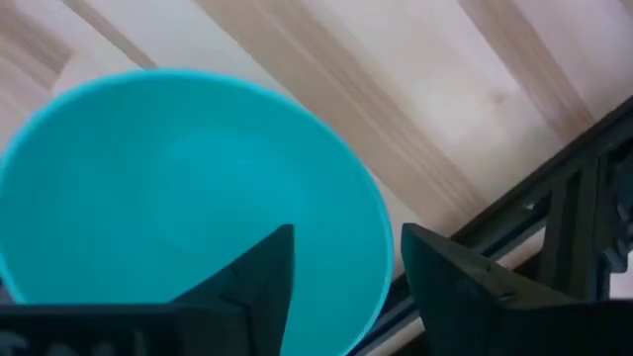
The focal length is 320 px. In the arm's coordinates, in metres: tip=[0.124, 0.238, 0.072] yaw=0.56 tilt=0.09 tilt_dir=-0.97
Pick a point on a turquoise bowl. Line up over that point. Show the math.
Turquoise bowl: pixel (168, 161)
Spot straight below the gripper: (340, 180)
Gap right in the image ≈ -0.086 m
Gap up in the image ≈ 0.003 m
Image right, in the arm's axes = (cos(yaw), sin(yaw)) = (cos(0.56), sin(0.56)) = (0.847, 0.531)
Image up, in the arm's axes = (-sin(yaw), cos(yaw)) = (-0.531, 0.847)
Move = gap right · image right + gap up · image up = -0.086 · (0.847, 0.531) + 0.003 · (-0.531, 0.847) = (-0.074, -0.043) m
New position = tip + move = (0.124, 0.238) + (-0.074, -0.043) = (0.050, 0.195) m
Length of the move = √((-0.074)² + (-0.043)²) = 0.086 m
Lined up before moving (within 0.02 m)? 0.086 ≥ 0.02, so no
